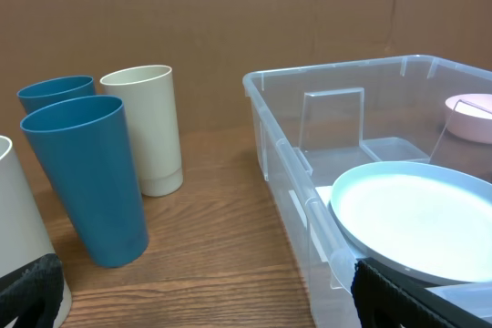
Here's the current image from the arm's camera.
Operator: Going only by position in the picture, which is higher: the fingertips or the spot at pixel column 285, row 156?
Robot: The spot at pixel column 285, row 156
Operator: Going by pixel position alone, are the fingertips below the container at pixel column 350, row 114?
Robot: Yes
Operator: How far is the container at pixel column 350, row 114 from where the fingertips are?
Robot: Approximately 43 cm
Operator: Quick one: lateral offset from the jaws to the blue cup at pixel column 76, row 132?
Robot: 10 cm left
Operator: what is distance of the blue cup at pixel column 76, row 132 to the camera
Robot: Approximately 23 cm
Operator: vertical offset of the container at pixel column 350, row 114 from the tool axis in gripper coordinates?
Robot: 6 cm down
